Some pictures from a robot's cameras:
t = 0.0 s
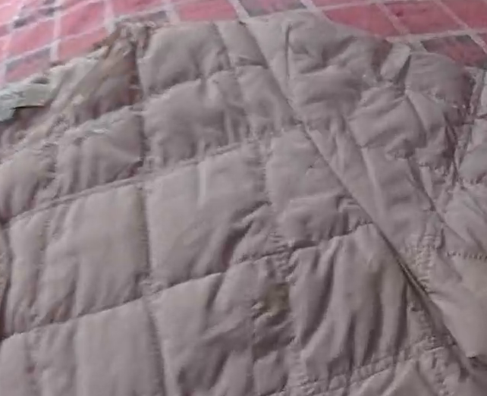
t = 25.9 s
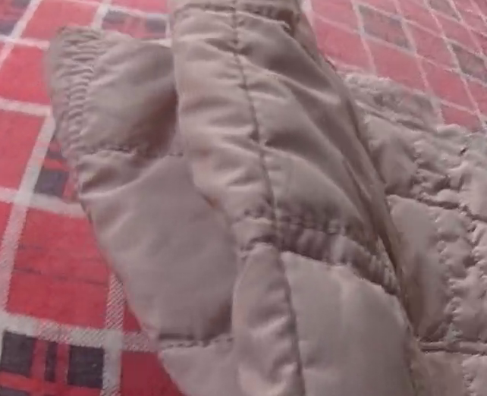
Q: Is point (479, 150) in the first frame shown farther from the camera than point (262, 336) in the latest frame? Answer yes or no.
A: Yes
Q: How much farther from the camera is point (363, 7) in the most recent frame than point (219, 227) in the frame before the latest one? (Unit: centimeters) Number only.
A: 14.2
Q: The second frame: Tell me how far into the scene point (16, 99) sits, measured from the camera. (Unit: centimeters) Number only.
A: 21.2
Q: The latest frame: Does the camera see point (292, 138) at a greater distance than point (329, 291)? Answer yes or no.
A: Yes
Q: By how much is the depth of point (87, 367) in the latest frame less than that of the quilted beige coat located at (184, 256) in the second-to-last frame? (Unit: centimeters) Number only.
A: 6.3
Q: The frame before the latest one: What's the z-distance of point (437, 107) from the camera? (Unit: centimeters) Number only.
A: 24.0
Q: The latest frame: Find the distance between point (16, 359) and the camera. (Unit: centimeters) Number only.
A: 14.7
